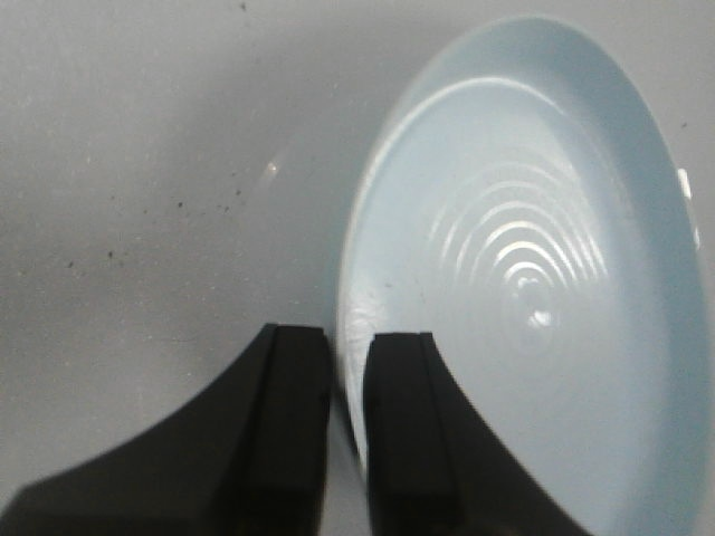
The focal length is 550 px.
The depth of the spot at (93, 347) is 6.2in.
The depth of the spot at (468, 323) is 7.3in.
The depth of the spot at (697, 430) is 9.0in.
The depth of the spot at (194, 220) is 6.6in.
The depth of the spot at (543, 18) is 7.4in.
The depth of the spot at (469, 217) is 7.3in.
